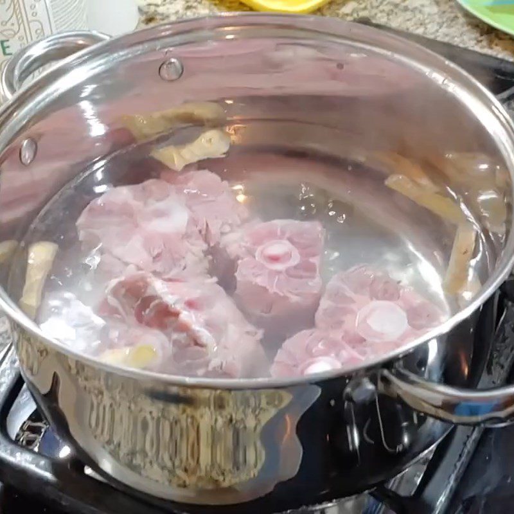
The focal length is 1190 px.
The pink meat at <357, 324> has a depth from the camera of 54.7 centimetres.
The surface at <257, 252> has a depth from the camera of 58.9 centimetres.
The surface at <208, 0> has a depth from the camera of 76.2 centimetres.
The surface at <207, 77> has a depth from the camera of 64.1 centimetres.
The surface at <4, 2> has a depth from the camera of 61.1 centimetres.
The estimated distance from the surface at <257, 252> to the pink meat at <357, 324> is 7.1 centimetres.
The surface at <207, 77> and the surface at <4, 2> sit about 11.3 centimetres from each other.
